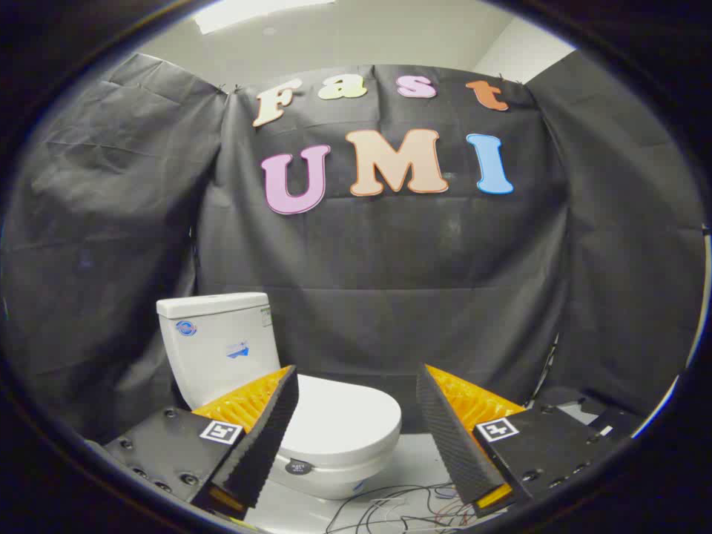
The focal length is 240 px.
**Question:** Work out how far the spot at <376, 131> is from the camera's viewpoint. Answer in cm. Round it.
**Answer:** 79 centimeters

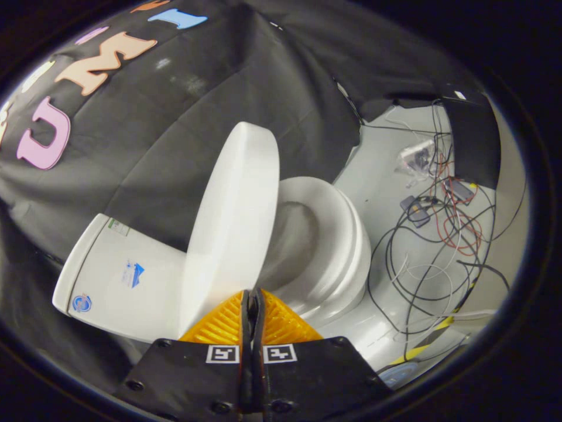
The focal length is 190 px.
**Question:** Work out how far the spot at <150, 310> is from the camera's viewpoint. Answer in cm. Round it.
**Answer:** 29 centimeters

